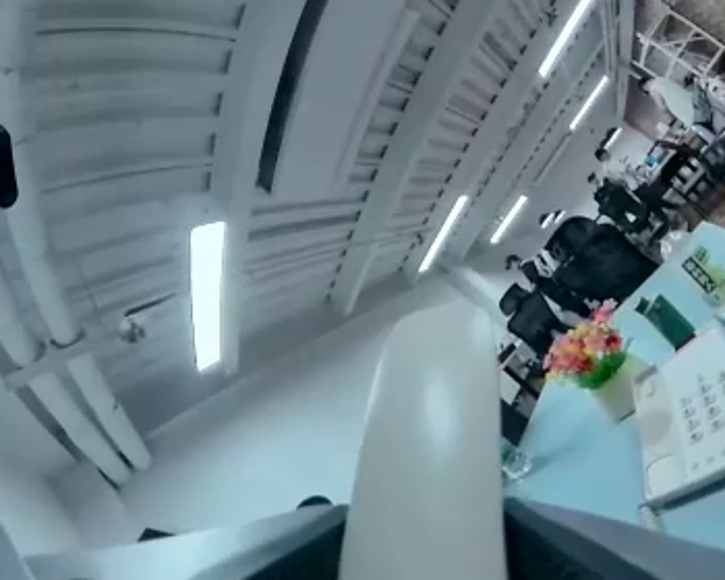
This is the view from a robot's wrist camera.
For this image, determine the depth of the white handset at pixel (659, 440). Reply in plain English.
That's 0.24 metres.
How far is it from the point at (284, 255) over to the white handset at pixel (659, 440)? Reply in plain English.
approx 3.09 metres
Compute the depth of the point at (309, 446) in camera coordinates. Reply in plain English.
2.75 metres.
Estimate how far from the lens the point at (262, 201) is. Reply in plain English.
2.29 metres.
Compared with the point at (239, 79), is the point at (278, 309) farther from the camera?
yes
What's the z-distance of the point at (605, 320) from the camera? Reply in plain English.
Its depth is about 0.42 metres.
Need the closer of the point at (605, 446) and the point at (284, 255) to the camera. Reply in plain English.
The point at (605, 446), by the look of it.
